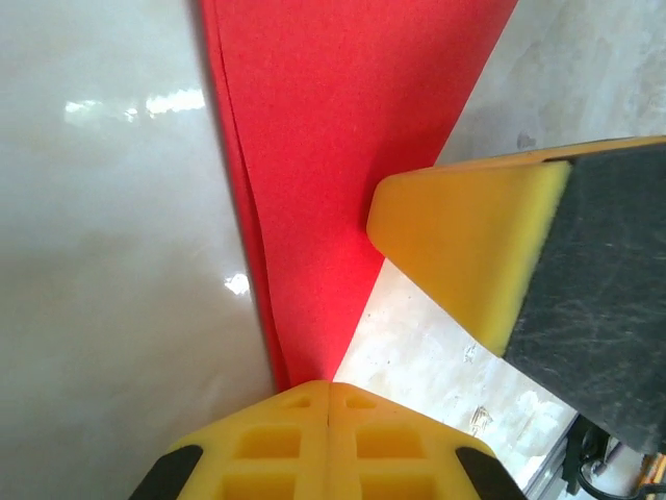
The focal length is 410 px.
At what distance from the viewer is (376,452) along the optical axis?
0.239ft

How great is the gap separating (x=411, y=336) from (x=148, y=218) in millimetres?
85

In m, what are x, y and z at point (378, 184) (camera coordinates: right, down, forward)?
(0.012, -0.016, 0.093)

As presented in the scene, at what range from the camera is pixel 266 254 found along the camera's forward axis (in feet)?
0.263

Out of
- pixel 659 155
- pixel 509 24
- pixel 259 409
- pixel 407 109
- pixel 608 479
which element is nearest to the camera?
pixel 659 155

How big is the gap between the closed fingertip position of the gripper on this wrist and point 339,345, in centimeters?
1.4

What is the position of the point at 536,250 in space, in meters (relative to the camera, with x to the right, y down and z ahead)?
(0.032, 0.000, 0.062)

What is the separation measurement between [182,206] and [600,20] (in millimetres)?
181

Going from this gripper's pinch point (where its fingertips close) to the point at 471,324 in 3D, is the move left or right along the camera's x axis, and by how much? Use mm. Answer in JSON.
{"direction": "right", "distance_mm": 24}

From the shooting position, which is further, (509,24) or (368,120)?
(509,24)

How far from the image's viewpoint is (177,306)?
7.1 cm

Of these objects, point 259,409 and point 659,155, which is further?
point 259,409

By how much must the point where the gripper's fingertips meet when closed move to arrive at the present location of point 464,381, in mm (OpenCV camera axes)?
(52, 15, 62)

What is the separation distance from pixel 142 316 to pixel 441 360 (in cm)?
10.4

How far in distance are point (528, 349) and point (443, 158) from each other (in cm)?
6.2

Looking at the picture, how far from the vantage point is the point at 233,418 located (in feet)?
0.240

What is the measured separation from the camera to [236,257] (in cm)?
7.7

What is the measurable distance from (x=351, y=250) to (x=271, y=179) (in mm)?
28

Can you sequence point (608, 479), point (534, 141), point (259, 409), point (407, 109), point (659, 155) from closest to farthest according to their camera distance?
1. point (659, 155)
2. point (259, 409)
3. point (407, 109)
4. point (534, 141)
5. point (608, 479)

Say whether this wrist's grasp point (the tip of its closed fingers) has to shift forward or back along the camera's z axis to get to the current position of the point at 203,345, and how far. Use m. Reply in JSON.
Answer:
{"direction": "back", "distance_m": 0.017}

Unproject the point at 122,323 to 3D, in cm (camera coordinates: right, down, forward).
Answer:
(-3.3, 1.1, 6.6)

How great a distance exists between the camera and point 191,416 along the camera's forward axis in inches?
3.10

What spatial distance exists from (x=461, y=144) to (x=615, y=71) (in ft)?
0.408

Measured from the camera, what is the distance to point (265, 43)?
0.070 meters

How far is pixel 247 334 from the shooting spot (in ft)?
0.272

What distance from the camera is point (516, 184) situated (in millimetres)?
62

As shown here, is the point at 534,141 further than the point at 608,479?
No
